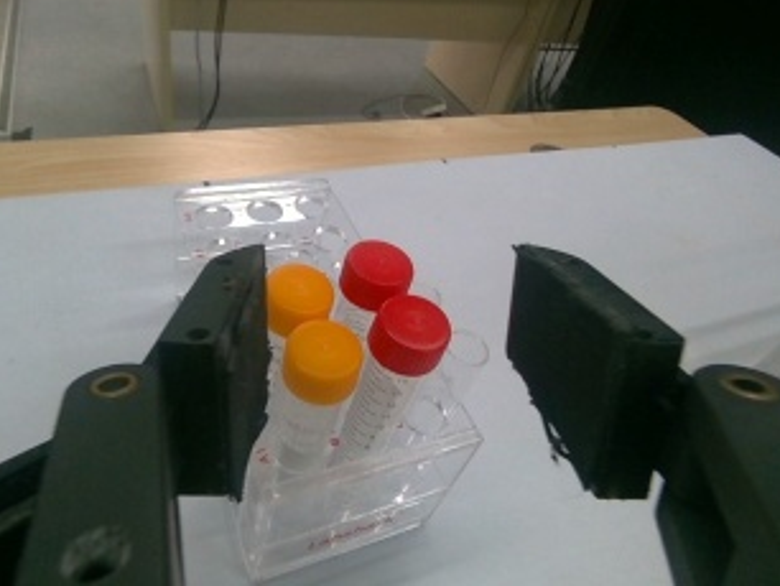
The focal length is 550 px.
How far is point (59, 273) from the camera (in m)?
0.307
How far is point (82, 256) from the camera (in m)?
0.320
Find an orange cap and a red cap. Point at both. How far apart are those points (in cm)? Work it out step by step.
Orange cap: at (325, 350), depth ≈ 14.4 cm
Red cap: at (411, 327), depth ≈ 14.8 cm
Difference in the image plane ≈ 2.4 cm
Depth difference = 14.8 − 14.4 = 0.4 cm
Straight-line distance = √(difference in the image plane² + depth difference²) = √(2.4² + 0.4²) = 2.4 cm
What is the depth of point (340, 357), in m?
0.143
